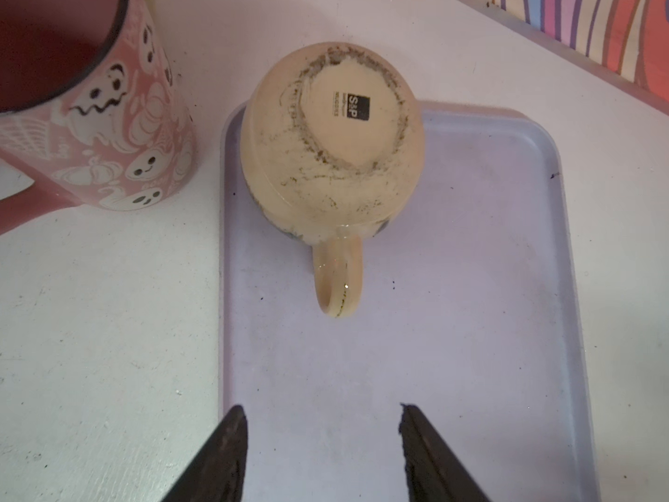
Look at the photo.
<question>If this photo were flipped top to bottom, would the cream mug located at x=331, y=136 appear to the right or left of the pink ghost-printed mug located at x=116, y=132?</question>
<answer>Right</answer>
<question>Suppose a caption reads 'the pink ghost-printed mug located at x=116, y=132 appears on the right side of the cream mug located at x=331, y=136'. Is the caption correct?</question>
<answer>No</answer>
